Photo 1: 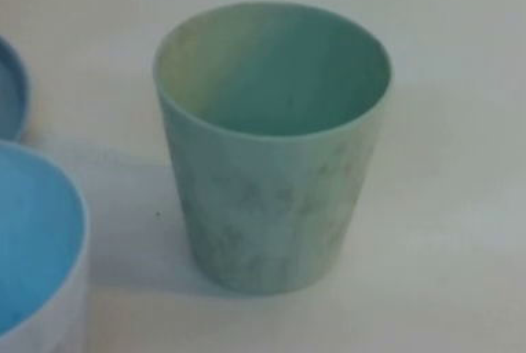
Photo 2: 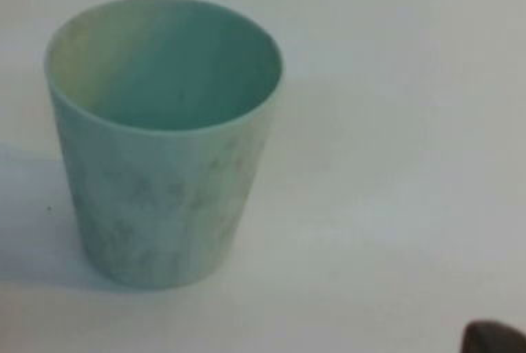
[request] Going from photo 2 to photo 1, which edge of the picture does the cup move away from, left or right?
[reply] left
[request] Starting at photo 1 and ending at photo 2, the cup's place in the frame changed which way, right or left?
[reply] left
